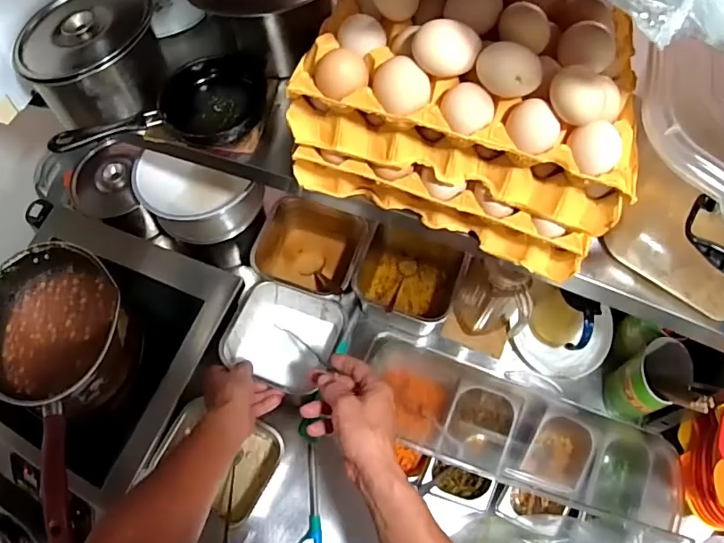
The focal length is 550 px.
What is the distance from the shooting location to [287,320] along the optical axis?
80.0 centimetres

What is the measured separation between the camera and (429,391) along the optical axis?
2.573ft

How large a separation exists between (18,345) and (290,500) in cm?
46.1

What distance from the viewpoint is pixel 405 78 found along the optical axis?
39.4cm

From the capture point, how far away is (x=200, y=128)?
568 mm

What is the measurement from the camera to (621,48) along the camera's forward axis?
0.418m

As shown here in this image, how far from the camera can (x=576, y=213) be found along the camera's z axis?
1.415 ft

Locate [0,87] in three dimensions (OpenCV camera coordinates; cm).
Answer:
(-43.5, -23.2, 54.1)

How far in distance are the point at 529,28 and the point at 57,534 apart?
0.665m

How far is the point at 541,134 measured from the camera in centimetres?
38.0

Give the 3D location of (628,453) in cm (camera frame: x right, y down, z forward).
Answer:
(42.8, 27.5, 74.7)

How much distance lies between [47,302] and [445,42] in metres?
0.656

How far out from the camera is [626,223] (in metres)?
0.499

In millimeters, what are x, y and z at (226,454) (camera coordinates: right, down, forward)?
(-140, 201, 563)

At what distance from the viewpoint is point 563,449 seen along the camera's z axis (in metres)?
0.788
